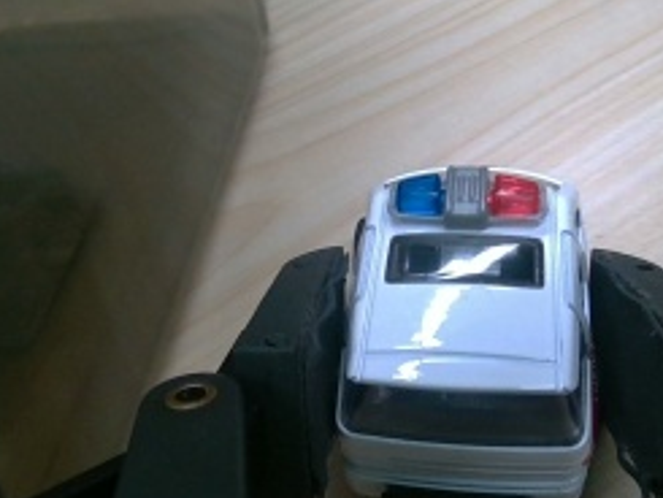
<question>Find the distance between the toy police car seen at 464,331 and the camera. (in metres)</question>
<answer>0.075 metres</answer>
<question>How far back from the lens is the point at 399,453? (in metres)</question>
<answer>0.078 metres</answer>
<question>Distance from camera: which is greater, the point at 331,74 or the point at 626,336?</question>
<answer>the point at 331,74</answer>
<question>Give me the depth of the point at 223,434. (in metres)</question>
<answer>0.062 metres</answer>
<question>Not the pixel distance, the real one: how far is the point at 290,491 from the toy police car seen at 464,331? (in metres)</question>
<answer>0.030 metres</answer>
<question>In the actual world, the point at 488,293 is how far from the point at 331,74? (in metres)</question>
<answer>0.111 metres</answer>
<question>camera to the point at 488,293 distance pls
(in metres)</question>
<answer>0.077 metres</answer>
